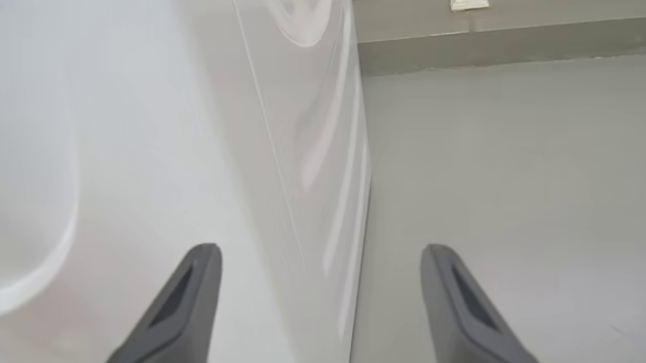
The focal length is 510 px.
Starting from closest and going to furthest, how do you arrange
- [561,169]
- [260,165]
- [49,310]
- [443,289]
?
[443,289], [260,165], [49,310], [561,169]

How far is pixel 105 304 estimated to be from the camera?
0.329 metres

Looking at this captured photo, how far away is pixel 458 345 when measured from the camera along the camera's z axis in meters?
0.083

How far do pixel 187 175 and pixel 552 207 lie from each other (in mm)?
601

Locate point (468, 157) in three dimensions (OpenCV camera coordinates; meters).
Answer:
(0.235, -0.038, 0.832)

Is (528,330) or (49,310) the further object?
(528,330)

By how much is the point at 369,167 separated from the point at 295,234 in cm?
46.1

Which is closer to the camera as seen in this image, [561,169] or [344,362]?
[344,362]

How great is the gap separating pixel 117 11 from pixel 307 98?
0.674ft

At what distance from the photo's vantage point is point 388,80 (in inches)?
42.83

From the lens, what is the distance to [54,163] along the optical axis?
27.5 centimetres

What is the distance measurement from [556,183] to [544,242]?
5.12 inches

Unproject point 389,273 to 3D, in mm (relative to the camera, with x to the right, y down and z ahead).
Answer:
(86, 121, 657)

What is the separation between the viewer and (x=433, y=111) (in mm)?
957

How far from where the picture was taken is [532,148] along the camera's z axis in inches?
32.52

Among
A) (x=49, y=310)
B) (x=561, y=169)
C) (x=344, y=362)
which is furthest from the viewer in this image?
(x=561, y=169)

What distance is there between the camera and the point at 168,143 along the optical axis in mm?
238

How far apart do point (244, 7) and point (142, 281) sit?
17.4 centimetres

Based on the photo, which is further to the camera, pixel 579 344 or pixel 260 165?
pixel 579 344

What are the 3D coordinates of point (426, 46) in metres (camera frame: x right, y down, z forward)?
(0.208, -0.273, 1.052)

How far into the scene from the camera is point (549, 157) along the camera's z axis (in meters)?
0.801

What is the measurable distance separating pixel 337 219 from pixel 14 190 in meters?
0.289

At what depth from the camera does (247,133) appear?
262 mm
